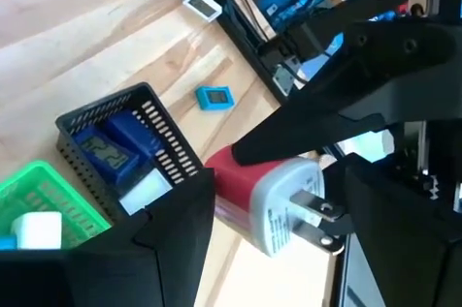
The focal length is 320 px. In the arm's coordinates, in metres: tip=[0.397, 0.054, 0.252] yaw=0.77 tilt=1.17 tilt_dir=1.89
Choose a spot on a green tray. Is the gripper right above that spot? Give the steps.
Green tray: at (37, 191)
Spot straight below the gripper: (289, 184)
Gap right in the image ≈ -0.034 m
Gap up in the image ≈ 0.060 m (measured parallel to the ground, though from here the point appears below the landing spot)
Image right, in the arm's axes = (cos(yaw), sin(yaw)) = (cos(0.77), sin(0.77)) = (0.718, 0.696)
Image up, in the arm's axes = (-sin(yaw), cos(yaw)) = (-0.696, 0.718)
Move = gap right * image right + gap up * image up = -0.034 * (0.718, 0.696) + 0.060 * (-0.696, 0.718) = (-0.066, 0.019) m
Goal = tip + move = (0.397, 0.054) + (-0.066, 0.019) = (0.331, 0.073) m
Distance to move = sqrt((-0.066)^2 + 0.019^2) = 0.069 m
Lined up (within 0.02 m)? 0.069 >= 0.02, so no
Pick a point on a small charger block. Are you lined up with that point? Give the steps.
Small charger block: at (215, 100)
Spot straight below the gripper: (289, 184)
Gap right in the image ≈ 0.147 m (measured parallel to the ground, though from here the point appears left of the landing spot)
Gap up in the image ≈ 0.279 m
Image right, in the arm's axes = (cos(yaw), sin(yaw)) = (cos(0.77), sin(0.77)) = (0.718, 0.696)
Image up, in the arm's axes = (-sin(yaw), cos(yaw)) = (-0.696, 0.718)
Move = gap right * image right + gap up * image up = 0.147 * (0.718, 0.696) + 0.279 * (-0.696, 0.718) = (-0.089, 0.303) m
Goal = tip + move = (0.397, 0.054) + (-0.089, 0.303) = (0.308, 0.357) m
Distance to move = sqrt((-0.089)^2 + 0.303^2) = 0.316 m
Lined up (within 0.02 m)? 0.316 >= 0.02, so no
